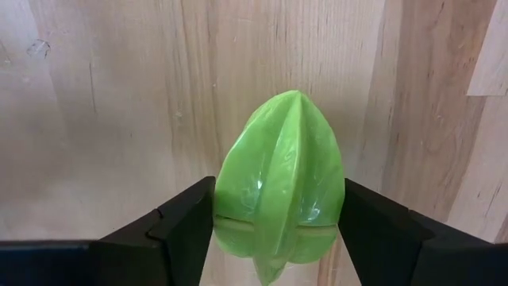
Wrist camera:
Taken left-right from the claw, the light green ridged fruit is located 0.3 cm left.
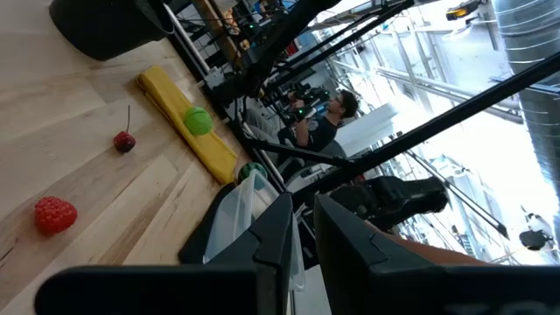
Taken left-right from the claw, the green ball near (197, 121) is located 16.0 cm left.
